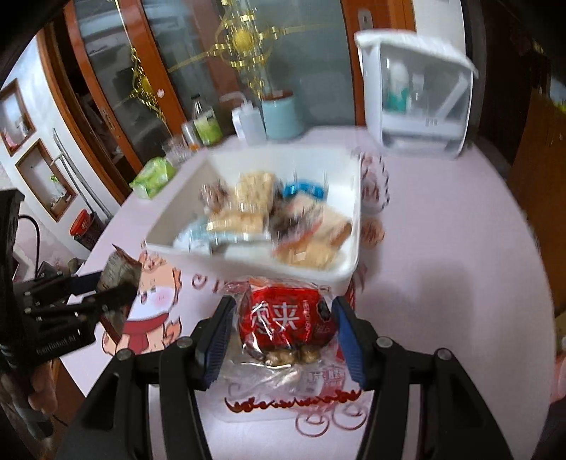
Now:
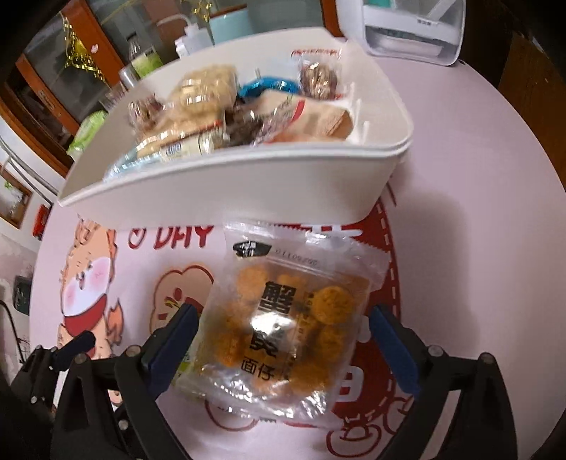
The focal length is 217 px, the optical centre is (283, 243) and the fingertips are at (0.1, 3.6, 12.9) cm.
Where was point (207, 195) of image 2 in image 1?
[256, 274]
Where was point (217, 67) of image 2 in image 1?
[263, 175]
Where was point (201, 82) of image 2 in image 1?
[254, 189]
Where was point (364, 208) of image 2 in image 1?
[340, 292]
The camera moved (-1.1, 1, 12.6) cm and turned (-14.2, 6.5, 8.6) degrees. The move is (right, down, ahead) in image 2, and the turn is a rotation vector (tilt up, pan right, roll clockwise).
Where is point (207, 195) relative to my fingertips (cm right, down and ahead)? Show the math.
In image 1: (256, 274)
Lens distortion: too large to triangulate
Estimated depth: about 12.1 cm
Right of the camera: about -4.5 cm
Down from the camera: about -2.9 cm
From the fingertips = (right, down, depth) - fingertips = (-4.5, -2.9, 12.1) - (0.1, 3.6, 12.9) = (-4.6, -6.5, -0.8) cm
Between the fingers? no
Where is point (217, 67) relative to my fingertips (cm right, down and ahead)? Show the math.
In image 1: (263, 175)
Lens distortion: too large to triangulate
Estimated depth: about 17.4 cm
Right of the camera: about -7.4 cm
Down from the camera: about -19.8 cm
From the fingertips = (right, down, depth) - fingertips = (-7.4, -19.8, 17.4) - (0.1, 3.6, 12.9) = (-7.5, -23.4, 4.5) cm
Between the fingers? no
